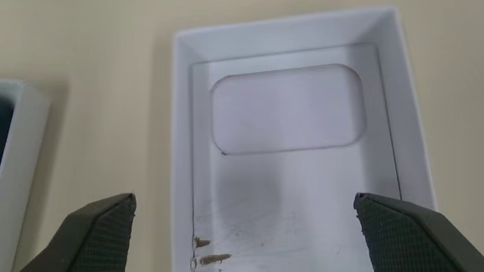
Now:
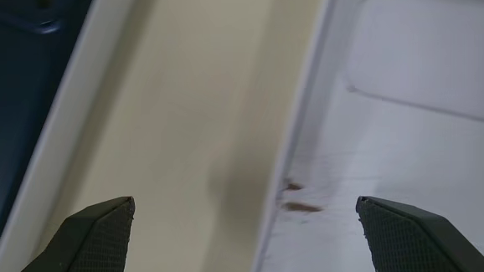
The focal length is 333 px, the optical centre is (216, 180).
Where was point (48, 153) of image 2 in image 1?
out of view
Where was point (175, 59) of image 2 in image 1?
[81, 173]
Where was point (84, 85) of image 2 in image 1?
[7, 211]
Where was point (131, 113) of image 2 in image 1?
[51, 224]
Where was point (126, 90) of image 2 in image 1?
[45, 206]
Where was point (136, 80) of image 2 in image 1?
[51, 197]
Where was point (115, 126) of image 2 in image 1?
[39, 238]
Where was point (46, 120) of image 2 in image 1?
out of view
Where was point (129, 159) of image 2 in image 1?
hidden
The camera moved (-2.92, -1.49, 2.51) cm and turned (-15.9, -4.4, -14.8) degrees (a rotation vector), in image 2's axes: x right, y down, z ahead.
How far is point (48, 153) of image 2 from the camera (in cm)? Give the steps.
In image 1: out of view, so can't triangulate
Depth by eye ≈ 13.7 cm
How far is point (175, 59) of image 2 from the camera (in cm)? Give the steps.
In image 1: (81, 173)
Lens distortion: small
With the camera's turn undone = (81, 173) rotated by (15.9, 4.4, 14.8) degrees = (121, 47)
Shift in x = 121 - 175 = -54 px
Pixels from centre = 121 - 216 = -95 px
Depth = (focal length * move right - pixels from centre * move ahead) / shift = (333 * (-2.92) - (-95) * 2.51) / (-54) = (-972.36 - (-238.45)) / (-54) = -733.91 / (-54) = 13.6 cm
